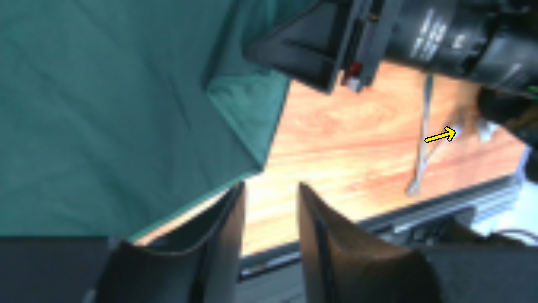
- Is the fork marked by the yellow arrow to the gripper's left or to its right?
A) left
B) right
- B)
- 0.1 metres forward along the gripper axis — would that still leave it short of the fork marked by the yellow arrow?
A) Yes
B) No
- A)
